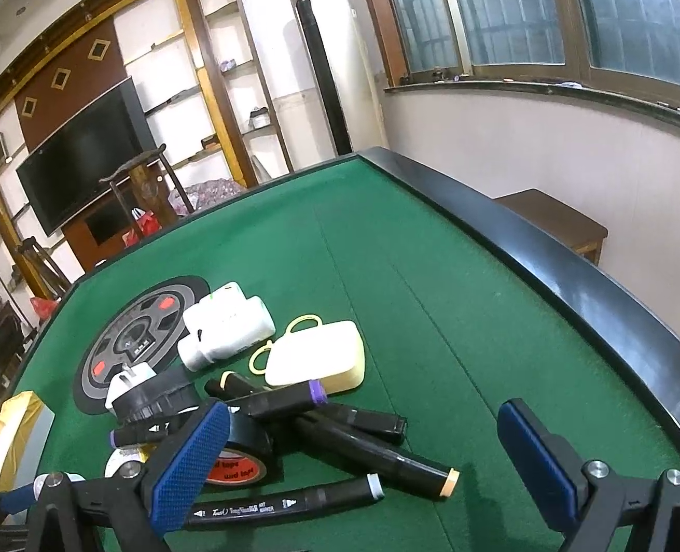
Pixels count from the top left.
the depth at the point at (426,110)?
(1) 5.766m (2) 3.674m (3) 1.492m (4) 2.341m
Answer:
(3) 1.492m
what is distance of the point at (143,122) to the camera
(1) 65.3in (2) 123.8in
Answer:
(1) 65.3in
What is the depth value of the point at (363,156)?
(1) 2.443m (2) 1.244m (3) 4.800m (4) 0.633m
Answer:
(4) 0.633m
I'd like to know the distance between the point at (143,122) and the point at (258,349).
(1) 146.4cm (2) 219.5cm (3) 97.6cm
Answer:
(2) 219.5cm
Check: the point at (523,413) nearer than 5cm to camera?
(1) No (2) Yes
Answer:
(1) No
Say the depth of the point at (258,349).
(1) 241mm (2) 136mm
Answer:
(1) 241mm
